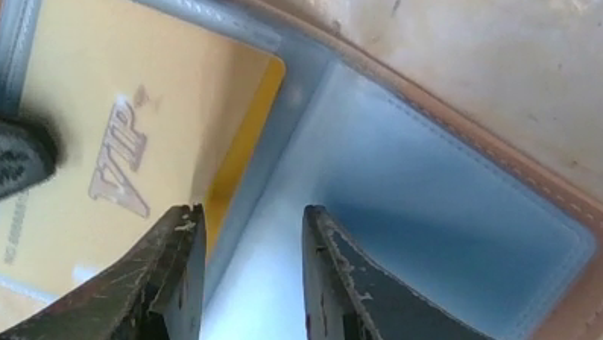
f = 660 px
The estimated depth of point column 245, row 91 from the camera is 14 cm.
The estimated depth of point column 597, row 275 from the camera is 13 cm.
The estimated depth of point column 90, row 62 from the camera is 14 cm.
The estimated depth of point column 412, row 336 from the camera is 8 cm.
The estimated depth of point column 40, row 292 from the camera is 17 cm.
